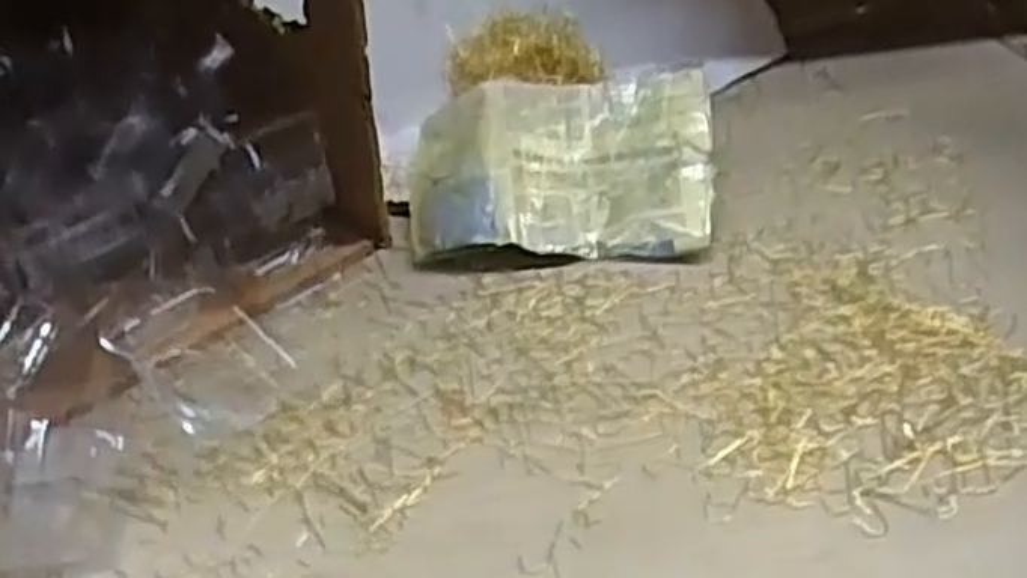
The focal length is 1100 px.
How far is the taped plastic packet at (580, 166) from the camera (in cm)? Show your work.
Edges: (408, 180), (712, 168)
True size ≈ 19.6 cm
Size in pixels = √((712 − 408)² + (180 − 168)²) = 304 px
Depth = focal length × true size ÷ size in pixels = 1100 × 19.6 ÷ 304 = 70.9 cm
